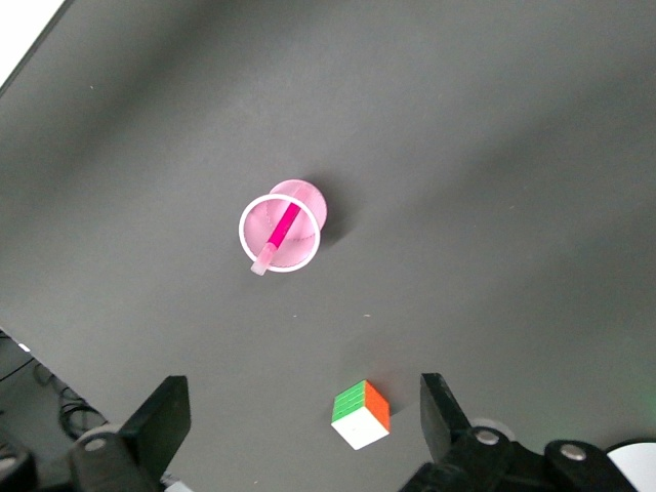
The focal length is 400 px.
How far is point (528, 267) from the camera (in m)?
0.513
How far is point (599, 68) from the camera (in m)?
0.423
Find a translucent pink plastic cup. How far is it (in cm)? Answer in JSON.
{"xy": [281, 224], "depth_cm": 45.8}
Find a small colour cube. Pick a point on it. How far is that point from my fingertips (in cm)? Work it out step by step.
Where the fingertips would meet: pixel (306, 400), depth ≈ 16.4 cm
Small colour cube: pixel (361, 412), depth ≈ 56.0 cm
Ahead = object depth - fingertip depth = 56.0 - 16.4 = 39.6 cm
Right of the fingertips ≈ 5.3 cm
Down from the fingertips ≈ 16.7 cm
Total distance = sqrt(ahead^2 + right^2 + down^2) = sqrt(39.6^2 + 5.3^2 + 16.7^2) = 43.3 cm
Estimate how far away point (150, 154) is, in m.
0.519
